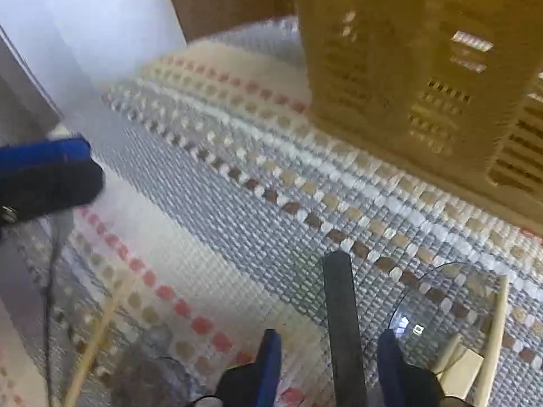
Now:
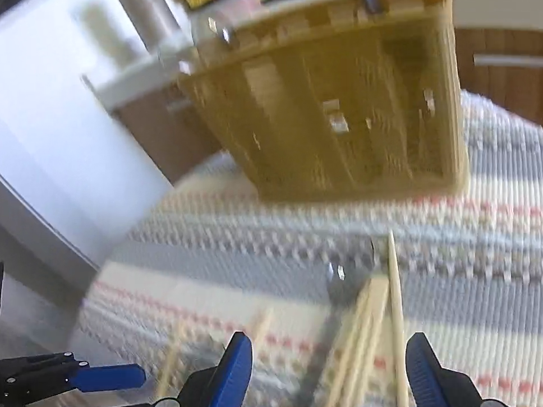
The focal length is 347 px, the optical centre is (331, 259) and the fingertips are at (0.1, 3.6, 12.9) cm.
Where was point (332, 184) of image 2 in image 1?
[449, 155]
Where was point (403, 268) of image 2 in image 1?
[506, 346]
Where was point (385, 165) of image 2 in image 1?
out of view
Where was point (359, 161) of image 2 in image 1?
[520, 160]
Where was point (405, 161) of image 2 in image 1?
out of view
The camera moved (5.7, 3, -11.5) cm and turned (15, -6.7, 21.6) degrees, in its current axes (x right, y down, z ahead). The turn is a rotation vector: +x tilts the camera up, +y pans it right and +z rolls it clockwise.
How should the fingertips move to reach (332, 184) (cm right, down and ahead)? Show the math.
In image 1: (449, 155)
Lens distortion: large, but it has little effect on this depth
With the camera's turn undone = (449, 155) rotated by (-15, 6.7, -21.6) degrees = (457, 202)
Disparity in x = 457 - 332 = 125 px
Pixels from centre = 457 - 331 = 126 px
Depth = (focal length * move right - pixels from centre * move ahead) / disparity = (347 * 5.7 - 126 * (-11.5)) / 125 = (1977.9 - (-1449)) / 125 = 3426.9 / 125 = 27.4 cm
Right of the camera = (x - centre x) * depth / focal length = (332 - 331) * 27.4 / 347 = 0.1 cm
Down from the camera = (y - centre y) * depth / focal length = (184 - 259) * 27.4 / 347 = -5.9 cm
From the fingertips = (right, down, depth) - fingertips = (0.1, -5.9, 27.4) - (0.1, 3.6, 12.9) = (0.0, -9.5, 14.5) cm
Between the fingers? no
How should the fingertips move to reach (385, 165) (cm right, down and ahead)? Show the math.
In image 1: out of view, so can't triangulate
Depth: about 23.5 cm
Right of the camera: about 3.8 cm
Down from the camera: about -6.6 cm
From the fingertips = (right, down, depth) - fingertips = (3.8, -6.6, 23.5) - (0.1, 3.6, 12.9) = (3.7, -10.2, 10.6) cm
Between the fingers? no
